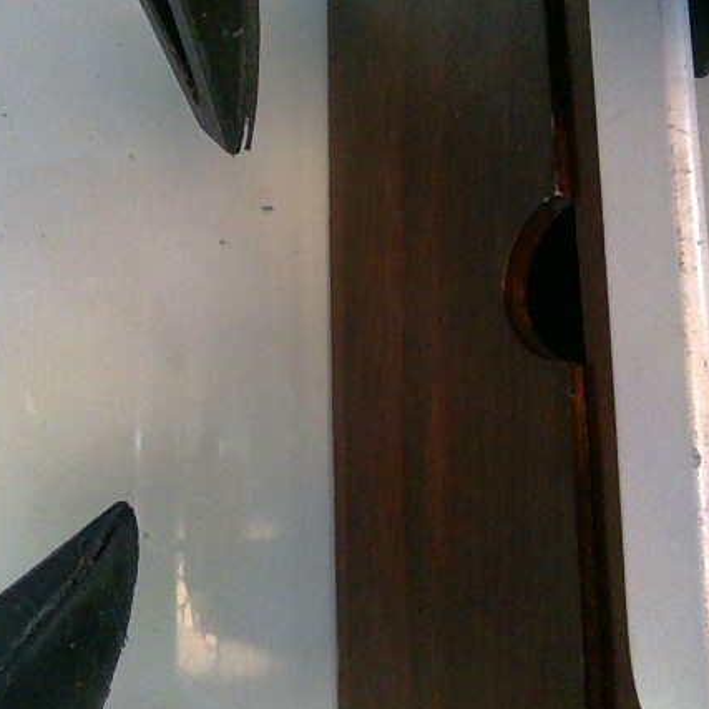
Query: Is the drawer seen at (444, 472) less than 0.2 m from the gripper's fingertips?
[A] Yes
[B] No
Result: [A] Yes
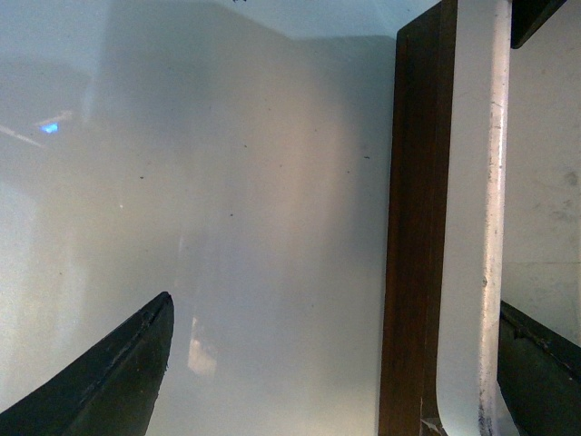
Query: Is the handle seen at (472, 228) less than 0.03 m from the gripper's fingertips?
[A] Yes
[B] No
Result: [B] No
